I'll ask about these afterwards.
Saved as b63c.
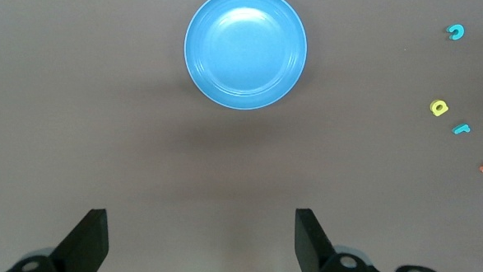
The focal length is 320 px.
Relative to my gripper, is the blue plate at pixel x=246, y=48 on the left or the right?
right
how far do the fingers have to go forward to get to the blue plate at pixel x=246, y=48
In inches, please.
about 14.9 in
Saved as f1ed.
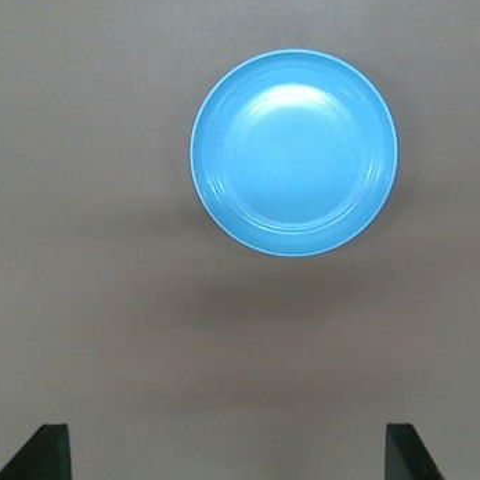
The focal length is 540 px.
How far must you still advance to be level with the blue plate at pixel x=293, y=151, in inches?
about 14.7 in
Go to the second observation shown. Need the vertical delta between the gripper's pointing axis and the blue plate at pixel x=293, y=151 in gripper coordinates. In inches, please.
up 4.3 in
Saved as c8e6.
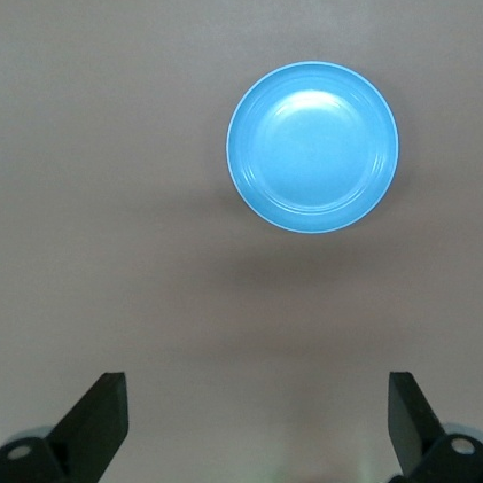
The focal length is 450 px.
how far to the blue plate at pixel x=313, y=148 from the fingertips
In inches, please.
about 15.4 in
